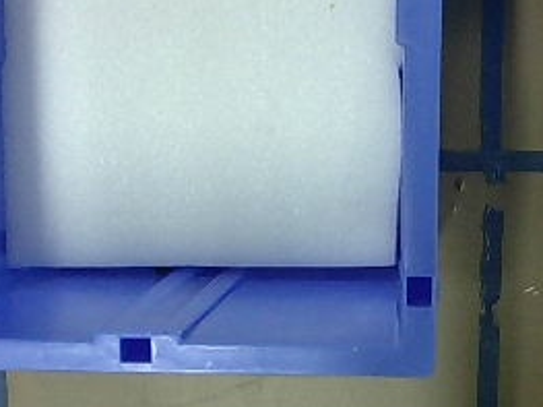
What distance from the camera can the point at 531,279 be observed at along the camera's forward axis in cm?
43.8

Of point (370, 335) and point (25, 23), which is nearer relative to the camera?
point (370, 335)

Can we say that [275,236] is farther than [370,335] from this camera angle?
Yes

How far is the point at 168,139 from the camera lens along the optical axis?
426 millimetres

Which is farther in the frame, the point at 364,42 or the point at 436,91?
the point at 364,42

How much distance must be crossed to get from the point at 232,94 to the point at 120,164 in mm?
58

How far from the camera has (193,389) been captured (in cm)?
46.9

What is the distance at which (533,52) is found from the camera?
0.429 metres

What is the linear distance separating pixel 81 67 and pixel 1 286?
9.9 cm

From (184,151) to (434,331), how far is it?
15.8 centimetres

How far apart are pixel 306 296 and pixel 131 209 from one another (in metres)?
0.090

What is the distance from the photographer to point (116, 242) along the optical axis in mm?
432

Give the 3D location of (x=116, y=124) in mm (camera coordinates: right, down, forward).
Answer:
(-66, -33, 429)

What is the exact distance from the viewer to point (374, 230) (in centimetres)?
41.6

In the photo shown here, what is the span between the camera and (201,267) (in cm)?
43.3

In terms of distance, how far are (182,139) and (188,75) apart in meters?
0.027

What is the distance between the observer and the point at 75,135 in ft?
1.415

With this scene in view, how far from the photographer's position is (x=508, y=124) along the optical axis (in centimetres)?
43.3

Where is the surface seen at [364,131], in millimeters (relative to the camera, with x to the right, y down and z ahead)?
(40, -31, 414)

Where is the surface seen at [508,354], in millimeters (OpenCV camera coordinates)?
(113, 72, 444)

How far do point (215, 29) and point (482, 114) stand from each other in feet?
0.409
